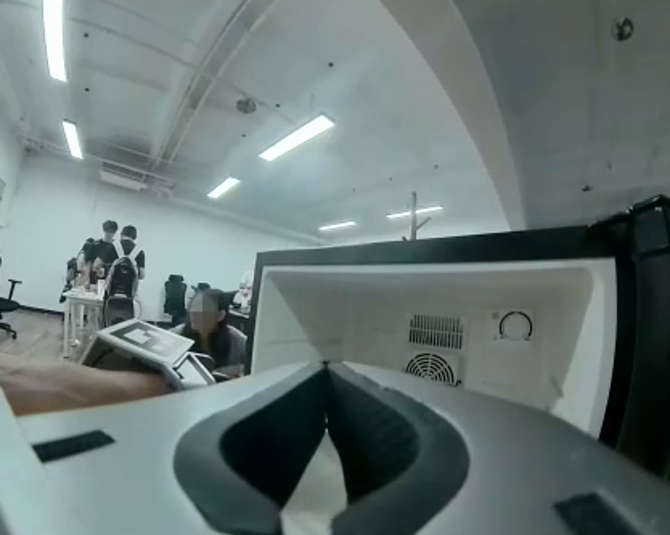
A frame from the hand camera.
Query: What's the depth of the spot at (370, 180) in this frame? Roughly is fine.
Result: It's roughly 189 inches from the lens.
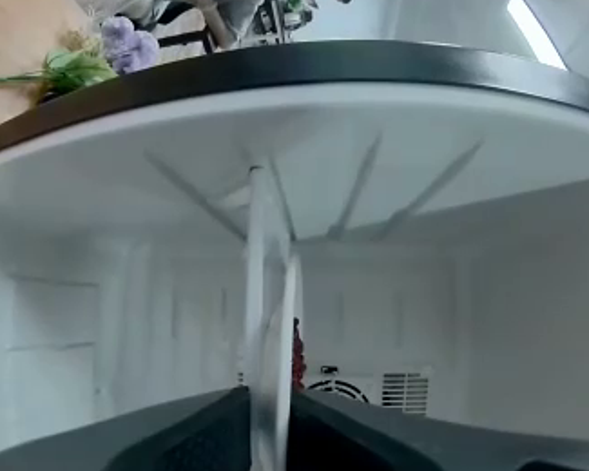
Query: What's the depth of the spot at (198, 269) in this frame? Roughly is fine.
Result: It's roughly 9 inches from the lens.
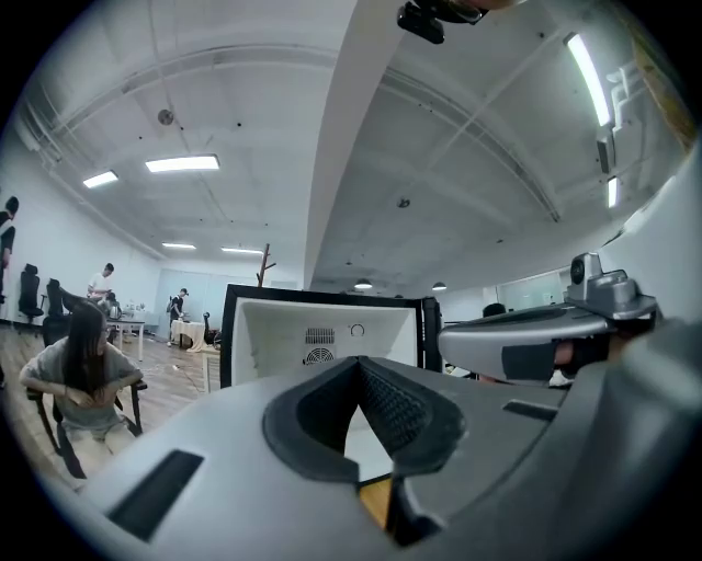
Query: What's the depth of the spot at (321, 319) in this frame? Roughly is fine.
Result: It's roughly 19 inches from the lens.
